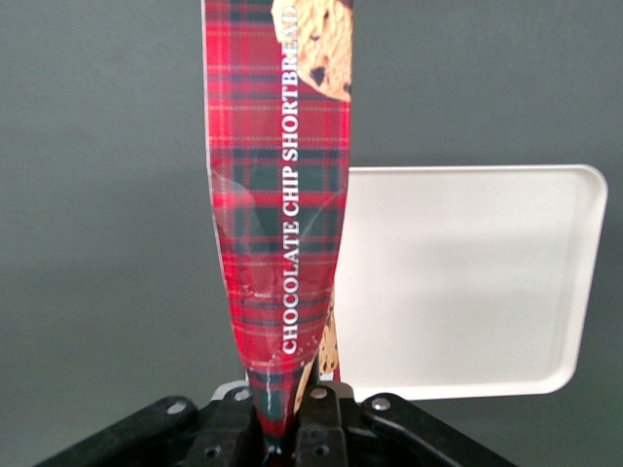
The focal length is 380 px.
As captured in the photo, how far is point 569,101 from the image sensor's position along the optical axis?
1.274ft

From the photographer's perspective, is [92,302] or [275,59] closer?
[275,59]

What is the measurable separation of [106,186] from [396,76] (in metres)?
0.31

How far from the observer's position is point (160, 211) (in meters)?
0.39

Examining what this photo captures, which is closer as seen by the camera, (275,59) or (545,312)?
(275,59)

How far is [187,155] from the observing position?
38.1cm

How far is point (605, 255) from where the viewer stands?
43.6 centimetres

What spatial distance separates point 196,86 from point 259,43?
318 millimetres

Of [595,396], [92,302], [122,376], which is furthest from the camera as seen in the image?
[595,396]

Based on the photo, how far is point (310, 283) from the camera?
9.1 centimetres

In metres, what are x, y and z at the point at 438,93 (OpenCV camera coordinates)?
(0.125, -0.146, 0.379)

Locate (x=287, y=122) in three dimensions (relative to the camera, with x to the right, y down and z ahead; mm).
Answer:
(-6, -26, 83)

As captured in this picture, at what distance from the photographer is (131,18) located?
34.4cm

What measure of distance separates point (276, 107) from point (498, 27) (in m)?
0.38

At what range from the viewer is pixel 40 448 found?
46.3 centimetres

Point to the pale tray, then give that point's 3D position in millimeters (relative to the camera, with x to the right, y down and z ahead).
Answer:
[468, 282], at (179, 51, 438)

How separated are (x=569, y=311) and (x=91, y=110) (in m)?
0.57

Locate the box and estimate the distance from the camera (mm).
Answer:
(282, 213), 85 mm

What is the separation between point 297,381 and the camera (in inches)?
3.81
